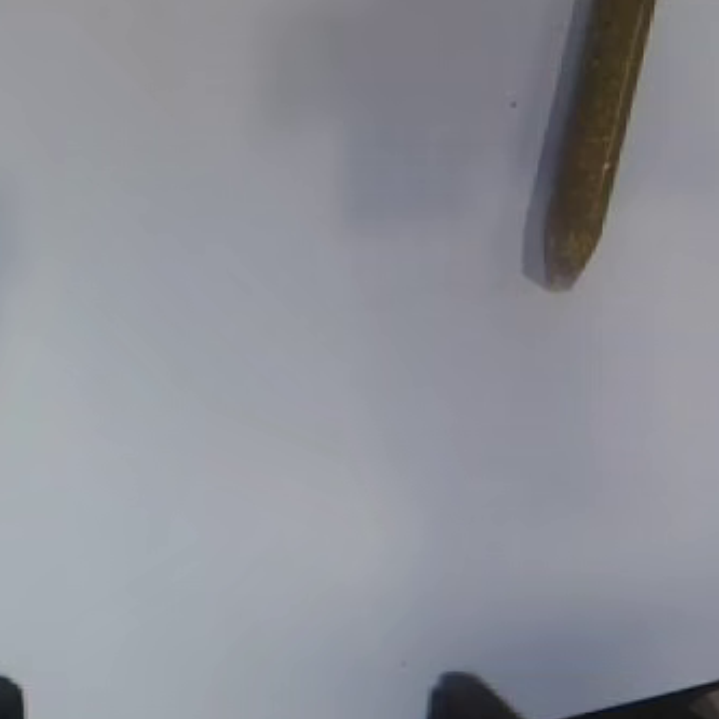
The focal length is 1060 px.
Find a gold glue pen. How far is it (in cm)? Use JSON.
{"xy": [597, 128], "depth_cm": 26.5}
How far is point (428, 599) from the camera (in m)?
0.296
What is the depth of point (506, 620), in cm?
30.1
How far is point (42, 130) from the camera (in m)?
0.253
